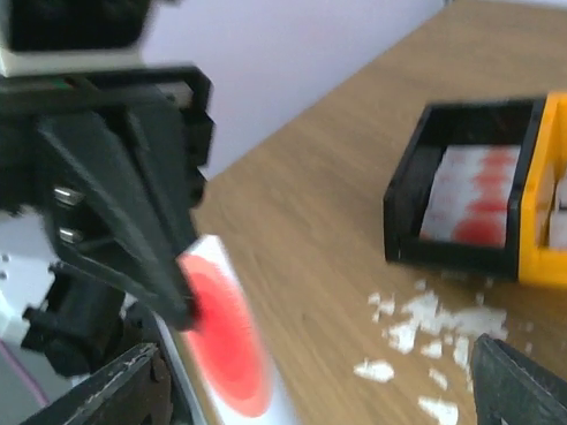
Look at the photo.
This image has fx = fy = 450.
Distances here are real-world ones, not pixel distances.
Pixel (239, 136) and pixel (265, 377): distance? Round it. approx 67 cm
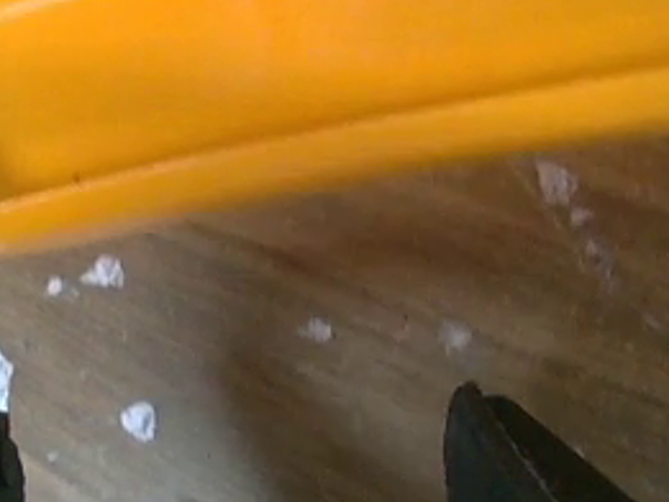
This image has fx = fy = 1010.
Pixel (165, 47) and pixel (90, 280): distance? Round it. approx 6 cm
